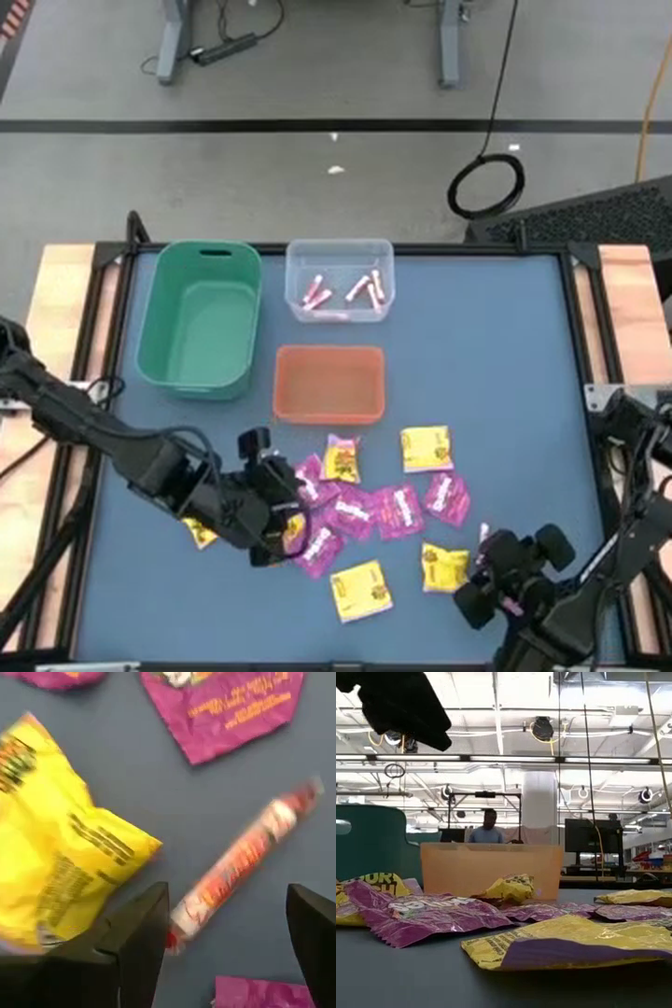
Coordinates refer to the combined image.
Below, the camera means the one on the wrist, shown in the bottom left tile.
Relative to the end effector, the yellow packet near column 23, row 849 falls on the left.
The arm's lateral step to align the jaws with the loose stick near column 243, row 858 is 0.5 cm right.
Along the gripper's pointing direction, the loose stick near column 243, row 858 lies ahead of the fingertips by 1.1 cm.
